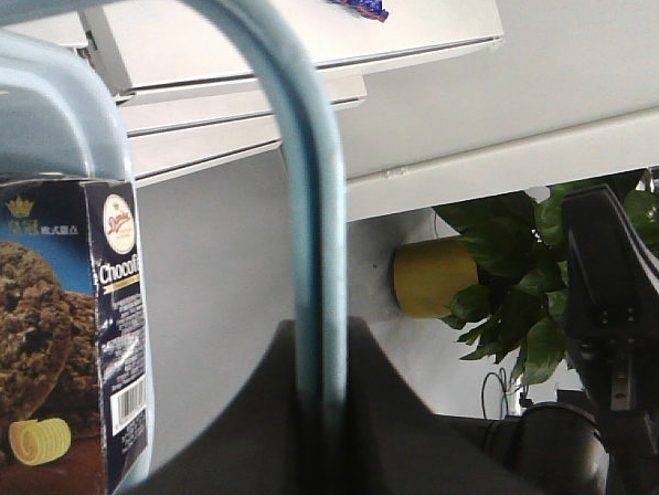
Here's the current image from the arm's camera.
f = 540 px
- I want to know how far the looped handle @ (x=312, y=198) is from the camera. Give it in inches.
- ~3.5 inches.
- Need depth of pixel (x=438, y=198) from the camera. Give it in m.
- ~1.280 meters.
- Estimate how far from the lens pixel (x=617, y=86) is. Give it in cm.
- ~102.6 centimeters.
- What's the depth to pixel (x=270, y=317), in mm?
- ~1377 millimeters.
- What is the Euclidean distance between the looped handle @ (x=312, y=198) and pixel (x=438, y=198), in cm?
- ~122.4 centimeters.
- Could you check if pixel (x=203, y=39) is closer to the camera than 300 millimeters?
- Nope.
